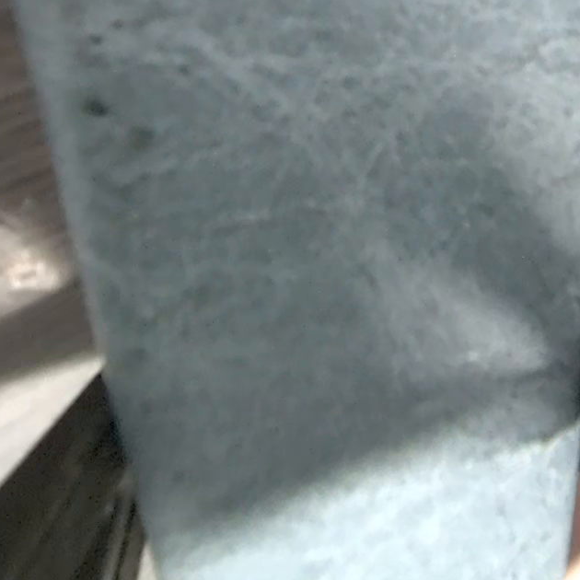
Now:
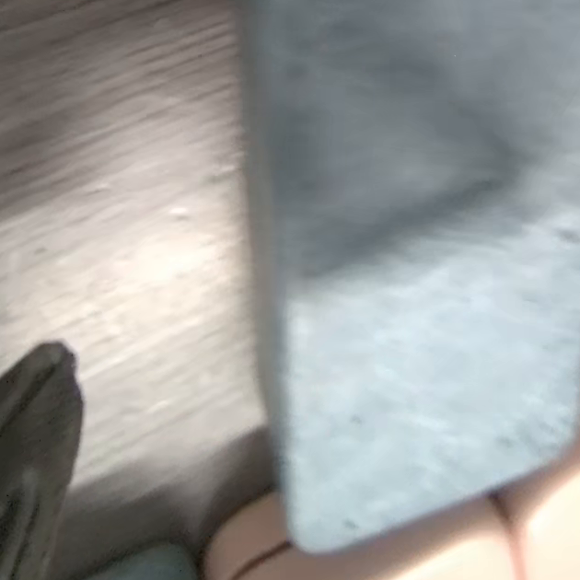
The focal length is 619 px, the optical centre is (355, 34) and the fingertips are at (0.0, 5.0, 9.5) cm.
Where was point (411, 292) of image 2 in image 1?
[339, 550]
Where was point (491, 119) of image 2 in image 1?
[435, 348]
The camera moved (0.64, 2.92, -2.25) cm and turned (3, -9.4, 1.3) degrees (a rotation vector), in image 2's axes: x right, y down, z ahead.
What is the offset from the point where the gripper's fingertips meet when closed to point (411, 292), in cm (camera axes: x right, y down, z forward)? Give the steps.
Same point in image 1: (339, 550)
Lens distortion: small
Corrected for the turn = (339, 550) rotated by (-3, 9.4, -1.3) degrees = (456, 613)
Disparity in y = 613 − 292 = 321 px
Pixels from centre = 613 − 34 = 579 px
Depth = (focal length × move down − pixels from centre × move ahead) / disparity = (619 × 2.92 − 579 × (-2.25)) / 321 = (1807.48 − (-1302.75)) / 321 = 3110.23 / 321 = 9.7 cm
Right of the camera ≈ 0.9 cm
Down from the camera ≈ 3.8 cm
Offset = (right, down, depth) − fingertips = (0.9, 3.8, 9.7) − (0.0, 5.0, 9.5) = (0.9, -1.2, 0.2) cm
If I closed now, would that point be between the fingertips? maybe
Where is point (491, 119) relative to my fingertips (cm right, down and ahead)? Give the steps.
Same point in image 1: (435, 348)
Lens distortion: small
Corrected for the turn = (435, 348) rotated by (-3, 9.4, -1.3) degrees = (554, 400)
Disparity in y = 400 − 119 = 281 px
Pixels from centre = 400 − 34 = 366 px
Depth = (focal length × move down − pixels from centre × move ahead) / disparity = (619 × 2.92 − 366 × (-2.25)) / 281 = (1807.48 − (-823.5)) / 281 = 2630.98 / 281 = 9.4 cm
Right of the camera = (x − centre x) × depth / focal length = (491 − 355) × 9.4 / 619 = 2.1 cm
Down from the camera = (y − centre y) × depth / focal length = (119 − 34) × 9.4 / 619 = 1.3 cm
Offset = (right, down, depth) − fingertips = (2.1, 1.3, 9.4) − (0.0, 5.0, 9.5) = (2.1, -3.7, -0.1) cm
If I closed now, would that point be between the fingertips? no
